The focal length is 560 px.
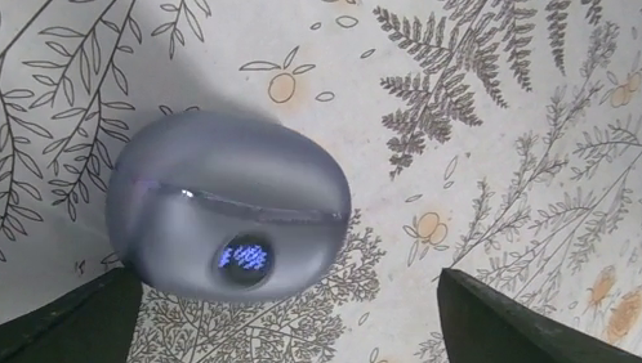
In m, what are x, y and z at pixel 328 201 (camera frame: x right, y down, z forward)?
(0.002, 0.005, 0.139)

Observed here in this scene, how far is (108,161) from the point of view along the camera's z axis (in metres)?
0.136

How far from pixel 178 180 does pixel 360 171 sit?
0.243ft

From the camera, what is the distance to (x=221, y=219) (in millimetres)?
123

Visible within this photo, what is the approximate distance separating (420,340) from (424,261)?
0.036 meters

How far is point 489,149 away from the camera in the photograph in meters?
0.206

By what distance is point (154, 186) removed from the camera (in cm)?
11.8

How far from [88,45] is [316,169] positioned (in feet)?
0.199

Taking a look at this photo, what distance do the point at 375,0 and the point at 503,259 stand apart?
4.89 inches

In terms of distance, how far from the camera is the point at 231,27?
5.61 inches

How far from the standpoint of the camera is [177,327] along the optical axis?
0.161m

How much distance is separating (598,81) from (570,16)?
35 mm

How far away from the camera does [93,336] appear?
0.113 m

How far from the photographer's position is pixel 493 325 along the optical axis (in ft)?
0.353

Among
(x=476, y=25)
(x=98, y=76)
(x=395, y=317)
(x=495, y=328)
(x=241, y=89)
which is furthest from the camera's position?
(x=395, y=317)

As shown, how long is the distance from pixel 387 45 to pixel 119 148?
8.4 centimetres

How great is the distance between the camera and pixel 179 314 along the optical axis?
0.160 metres

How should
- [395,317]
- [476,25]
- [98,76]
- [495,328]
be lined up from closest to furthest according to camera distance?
[495,328]
[98,76]
[476,25]
[395,317]

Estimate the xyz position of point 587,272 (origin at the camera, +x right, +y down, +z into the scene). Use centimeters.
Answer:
(12.7, 4.4, 26.9)

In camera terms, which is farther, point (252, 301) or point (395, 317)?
point (395, 317)

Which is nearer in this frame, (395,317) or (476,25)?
(476,25)

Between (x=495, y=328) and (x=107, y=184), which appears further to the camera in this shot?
(x=107, y=184)

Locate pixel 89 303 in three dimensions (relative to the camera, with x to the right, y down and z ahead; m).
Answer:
(-0.048, 0.025, 0.111)
